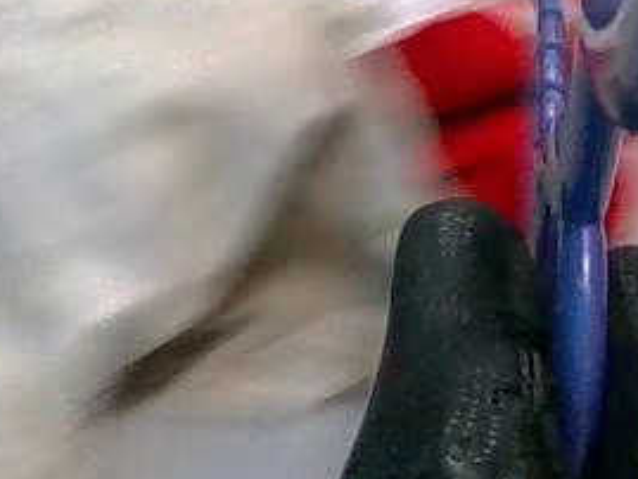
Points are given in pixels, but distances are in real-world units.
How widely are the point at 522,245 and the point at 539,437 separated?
0.093ft

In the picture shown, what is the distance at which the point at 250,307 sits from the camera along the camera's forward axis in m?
0.375

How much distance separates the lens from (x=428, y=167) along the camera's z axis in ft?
1.169

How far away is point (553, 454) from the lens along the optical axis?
6.4 centimetres

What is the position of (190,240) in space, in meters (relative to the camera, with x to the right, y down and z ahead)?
(-0.041, 0.000, 0.329)

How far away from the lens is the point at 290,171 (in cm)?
34.3

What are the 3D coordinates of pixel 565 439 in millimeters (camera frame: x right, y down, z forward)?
(18, 15, 70)

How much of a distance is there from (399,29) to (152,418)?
0.189 m

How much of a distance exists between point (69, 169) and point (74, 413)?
0.081 meters

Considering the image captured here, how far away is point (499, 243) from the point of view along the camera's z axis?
0.086 m

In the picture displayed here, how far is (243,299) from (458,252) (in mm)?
293

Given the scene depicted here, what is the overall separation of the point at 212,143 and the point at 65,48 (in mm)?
78

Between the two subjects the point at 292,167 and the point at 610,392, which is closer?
the point at 610,392

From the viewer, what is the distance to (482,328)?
0.073m

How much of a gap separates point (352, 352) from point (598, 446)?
0.297 m

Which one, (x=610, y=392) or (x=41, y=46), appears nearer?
(x=610, y=392)

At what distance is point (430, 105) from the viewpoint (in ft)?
1.317

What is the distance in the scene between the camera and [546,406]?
0.068 meters

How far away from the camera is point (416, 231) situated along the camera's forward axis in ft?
0.299

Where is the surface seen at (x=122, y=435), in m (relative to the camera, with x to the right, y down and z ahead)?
(-0.068, 0.069, 0.362)

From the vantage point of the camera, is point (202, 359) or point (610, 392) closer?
point (610, 392)
